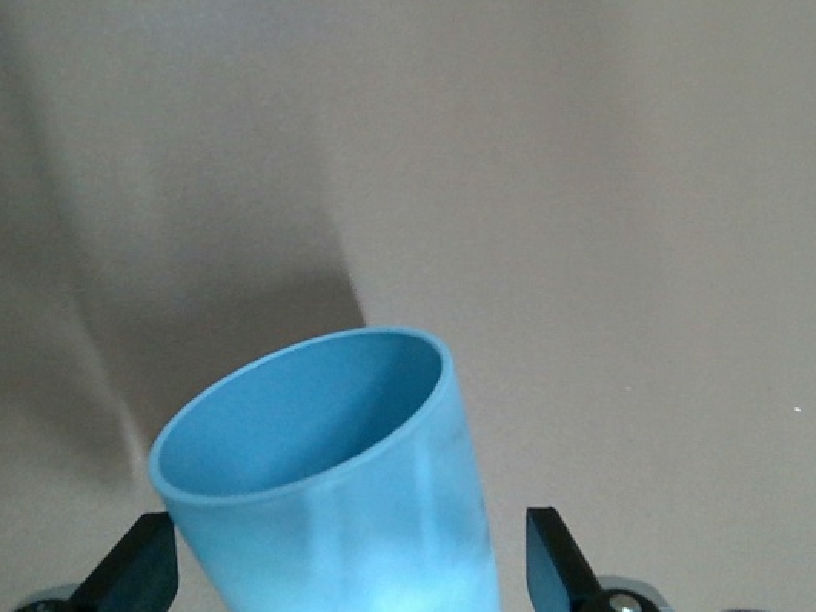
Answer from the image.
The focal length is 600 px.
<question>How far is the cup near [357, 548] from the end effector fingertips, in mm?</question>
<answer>It's 41mm.</answer>
